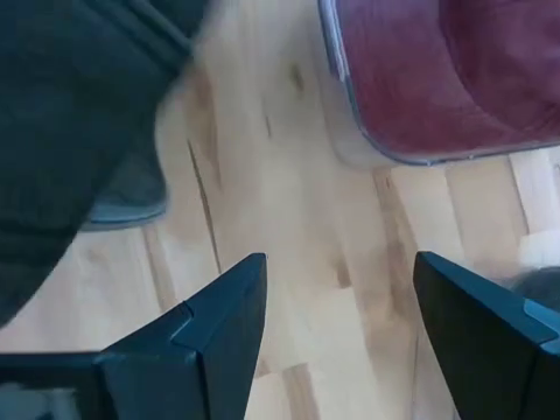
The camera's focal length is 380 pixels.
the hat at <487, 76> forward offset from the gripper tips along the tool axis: 133 mm
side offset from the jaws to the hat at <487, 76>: Right by 89 mm
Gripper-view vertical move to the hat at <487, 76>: Up
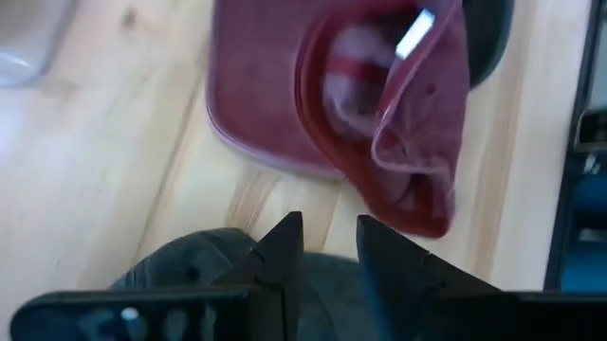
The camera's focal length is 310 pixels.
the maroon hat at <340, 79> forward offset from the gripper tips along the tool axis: 170 mm
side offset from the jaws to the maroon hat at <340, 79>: Right by 17 mm
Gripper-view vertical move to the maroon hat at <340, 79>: Up
